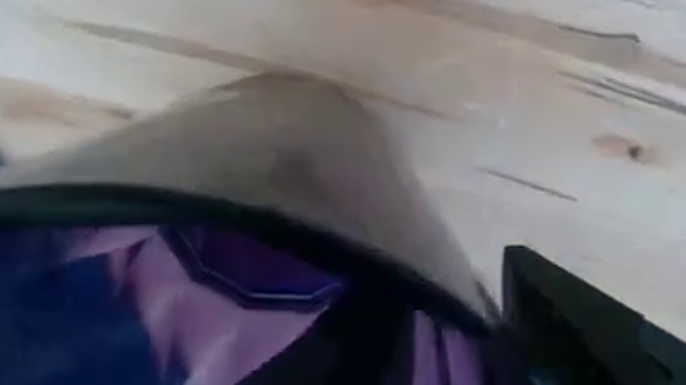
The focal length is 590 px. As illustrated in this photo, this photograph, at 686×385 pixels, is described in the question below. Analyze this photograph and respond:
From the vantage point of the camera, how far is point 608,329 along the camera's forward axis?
7.0 cm

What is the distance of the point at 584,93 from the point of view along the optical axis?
0.154 m

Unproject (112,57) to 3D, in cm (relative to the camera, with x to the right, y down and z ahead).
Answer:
(-6.1, -3.6, 16.4)

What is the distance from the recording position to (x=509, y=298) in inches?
3.88

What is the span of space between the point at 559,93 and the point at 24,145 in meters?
0.149

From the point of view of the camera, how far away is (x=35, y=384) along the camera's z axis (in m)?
0.177

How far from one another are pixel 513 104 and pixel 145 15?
10.0 cm

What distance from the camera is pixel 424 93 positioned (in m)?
0.159

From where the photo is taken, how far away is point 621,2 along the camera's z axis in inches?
5.70

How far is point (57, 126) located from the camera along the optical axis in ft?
0.565

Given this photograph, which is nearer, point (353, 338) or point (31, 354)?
point (353, 338)

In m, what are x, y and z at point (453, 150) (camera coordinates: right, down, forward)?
(0.031, -0.012, 0.164)

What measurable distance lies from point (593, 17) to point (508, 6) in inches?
0.90

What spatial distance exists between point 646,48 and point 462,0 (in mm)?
51

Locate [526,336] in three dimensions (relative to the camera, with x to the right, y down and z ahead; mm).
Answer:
(29, 22, 90)

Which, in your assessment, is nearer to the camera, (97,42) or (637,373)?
(637,373)

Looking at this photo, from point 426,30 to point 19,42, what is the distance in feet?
0.352

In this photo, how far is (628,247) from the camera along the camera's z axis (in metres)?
0.169

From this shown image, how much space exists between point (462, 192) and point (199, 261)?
77 mm

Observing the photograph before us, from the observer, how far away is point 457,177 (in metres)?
0.167

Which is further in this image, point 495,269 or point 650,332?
point 495,269
